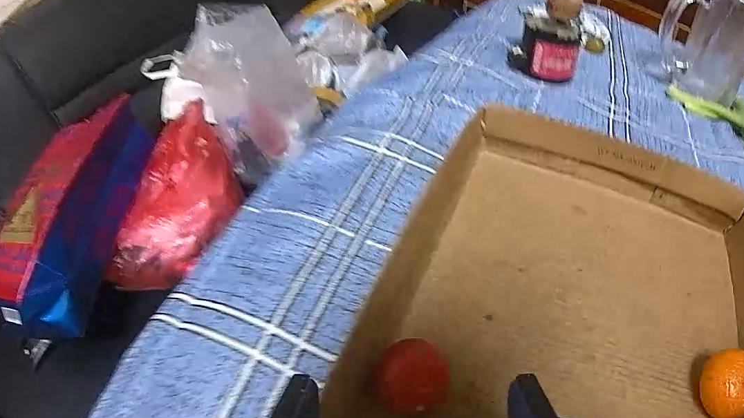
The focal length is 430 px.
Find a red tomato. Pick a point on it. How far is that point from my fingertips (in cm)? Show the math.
Where the fingertips would meet: pixel (413, 381), depth ≈ 13.1 cm
Red tomato: pixel (411, 376), depth ≈ 16.1 cm
Ahead = object depth - fingertip depth = 16.1 - 13.1 = 3.0 cm
Right of the fingertips ≈ -0.1 cm
Down from the fingertips ≈ 0.6 cm
Straight-line distance = √(ahead² + right² + down²) = √(3.0² + (-0.1)² + 0.6²) = 3.1 cm
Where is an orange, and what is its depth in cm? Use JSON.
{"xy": [730, 383], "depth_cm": 15.8}
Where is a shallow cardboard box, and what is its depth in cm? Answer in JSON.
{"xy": [624, 167], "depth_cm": 25.3}
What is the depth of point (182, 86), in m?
0.64
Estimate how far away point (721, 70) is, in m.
0.33
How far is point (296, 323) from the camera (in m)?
0.19
